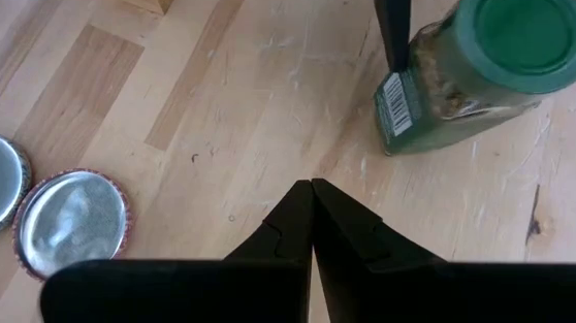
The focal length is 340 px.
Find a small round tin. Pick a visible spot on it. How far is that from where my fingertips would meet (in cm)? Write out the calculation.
Where the fingertips would meet: pixel (303, 199), depth ≈ 11.0 cm
Small round tin: pixel (70, 226), depth ≈ 18.2 cm
Ahead = object depth - fingertip depth = 18.2 - 11.0 = 7.2 cm
Right of the fingertips ≈ -12.1 cm
Down from the fingertips ≈ 2.8 cm
Straight-line distance = √(ahead² + right² + down²) = √(7.2² + (-12.1)² + 2.8²) = 14.4 cm
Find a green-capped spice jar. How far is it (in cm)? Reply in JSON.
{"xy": [504, 53], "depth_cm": 10.7}
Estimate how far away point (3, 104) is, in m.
0.20
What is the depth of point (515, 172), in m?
0.21
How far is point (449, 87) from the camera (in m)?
0.12
